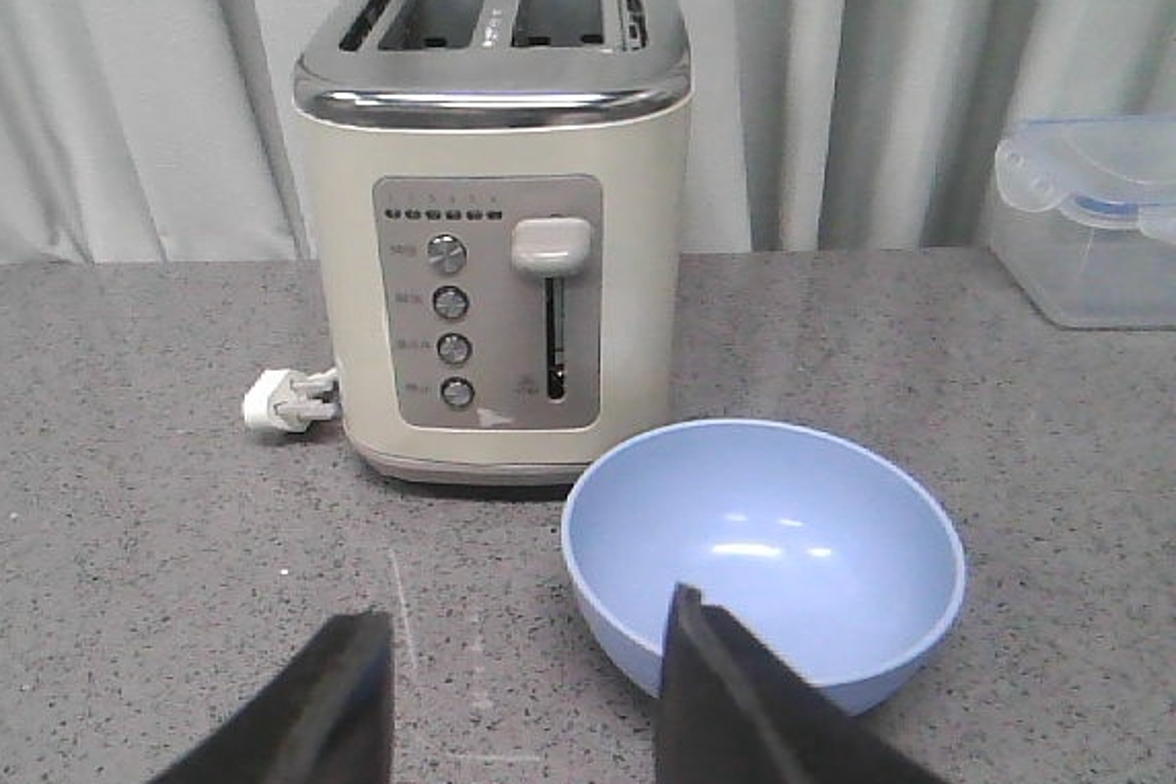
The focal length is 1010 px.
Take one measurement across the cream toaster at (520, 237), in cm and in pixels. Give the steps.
Actual size ≈ 13.6 cm
Edges: (317, 237), (677, 237)
Size in pixels = 677 - 317 = 360 px
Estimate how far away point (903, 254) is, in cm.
62.9
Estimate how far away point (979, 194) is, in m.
0.652
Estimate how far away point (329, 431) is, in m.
0.493
